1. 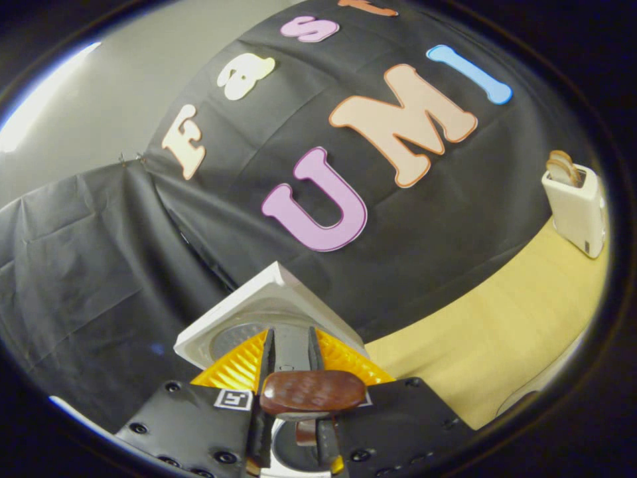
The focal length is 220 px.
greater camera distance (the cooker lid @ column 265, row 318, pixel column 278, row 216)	pixel column 278, row 216
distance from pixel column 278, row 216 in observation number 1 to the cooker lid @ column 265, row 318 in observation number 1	0.497 metres
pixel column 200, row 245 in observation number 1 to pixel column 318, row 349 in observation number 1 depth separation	0.622 metres
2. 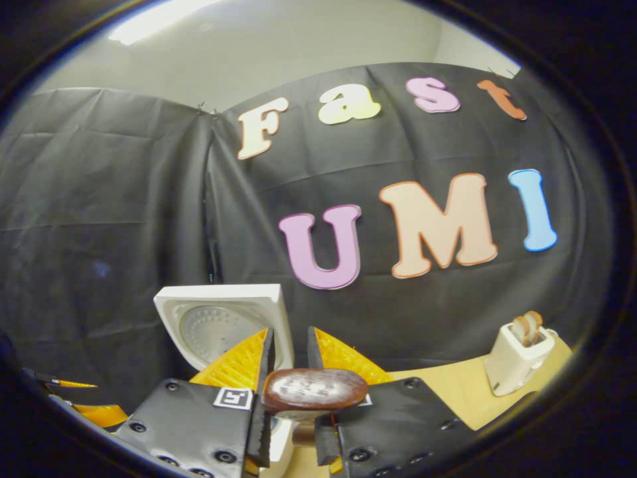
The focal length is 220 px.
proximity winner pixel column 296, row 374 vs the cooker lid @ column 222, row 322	pixel column 296, row 374
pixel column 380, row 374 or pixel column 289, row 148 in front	pixel column 380, row 374
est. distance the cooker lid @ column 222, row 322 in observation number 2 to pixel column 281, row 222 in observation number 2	0.525 metres
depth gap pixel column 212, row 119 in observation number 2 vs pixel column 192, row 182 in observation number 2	0.143 metres
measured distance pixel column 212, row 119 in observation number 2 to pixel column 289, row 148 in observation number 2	0.616 metres
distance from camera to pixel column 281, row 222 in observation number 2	0.761 metres
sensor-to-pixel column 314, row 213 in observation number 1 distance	0.632 metres
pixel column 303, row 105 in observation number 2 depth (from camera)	0.744 metres
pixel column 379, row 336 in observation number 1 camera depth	0.681 metres
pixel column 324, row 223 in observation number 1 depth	0.633 metres
